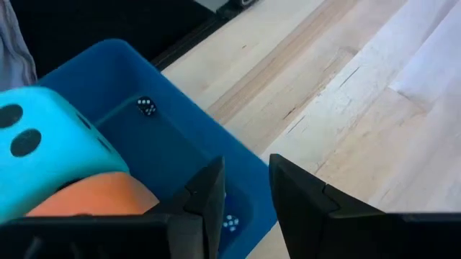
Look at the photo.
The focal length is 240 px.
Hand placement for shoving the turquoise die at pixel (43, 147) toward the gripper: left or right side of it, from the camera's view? left
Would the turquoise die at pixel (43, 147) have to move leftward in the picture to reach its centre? no
